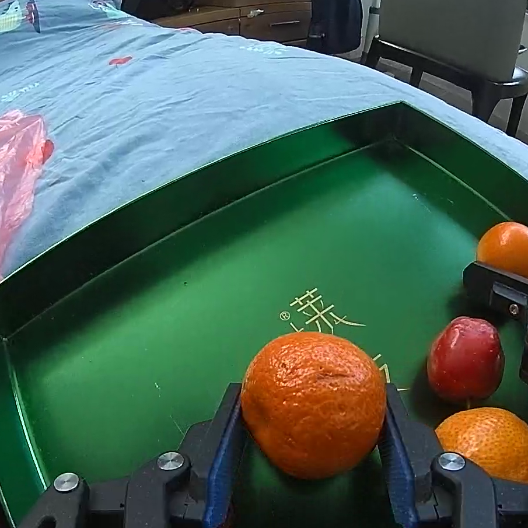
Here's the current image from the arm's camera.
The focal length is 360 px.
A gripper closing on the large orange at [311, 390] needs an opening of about 4 centimeters.
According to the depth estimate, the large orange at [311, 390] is 9 centimeters from the camera.
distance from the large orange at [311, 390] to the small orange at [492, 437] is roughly 6 centimeters
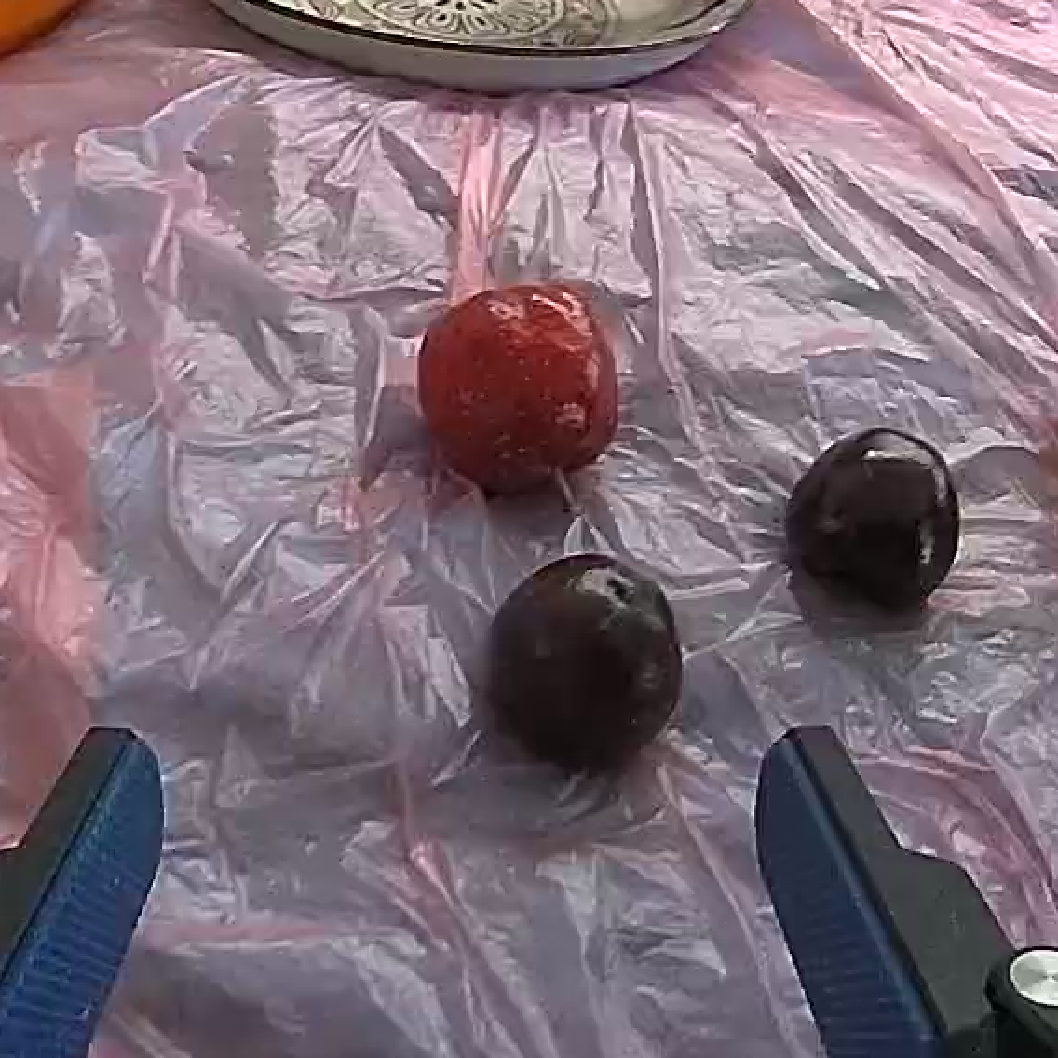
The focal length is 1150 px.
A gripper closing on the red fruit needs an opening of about 3 centimeters.
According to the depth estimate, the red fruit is 18 centimeters from the camera.
